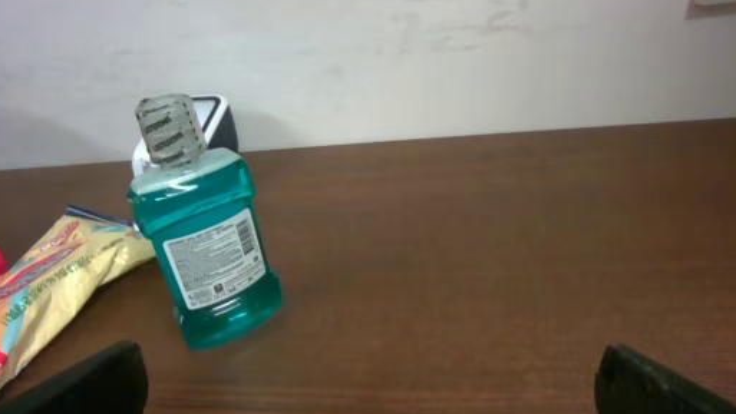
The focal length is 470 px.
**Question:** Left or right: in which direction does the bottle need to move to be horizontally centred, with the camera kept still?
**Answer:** right

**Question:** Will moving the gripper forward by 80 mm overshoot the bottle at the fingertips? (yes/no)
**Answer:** no

